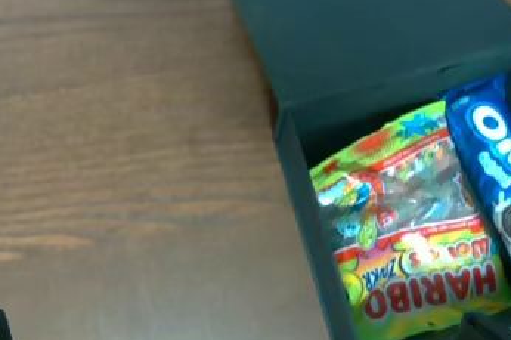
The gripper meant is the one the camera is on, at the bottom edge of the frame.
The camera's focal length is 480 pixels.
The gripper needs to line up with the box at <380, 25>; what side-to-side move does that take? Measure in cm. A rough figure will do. Just about 12 cm to the right.
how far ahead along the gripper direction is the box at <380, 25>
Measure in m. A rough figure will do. 0.32 m in the pointing direction.
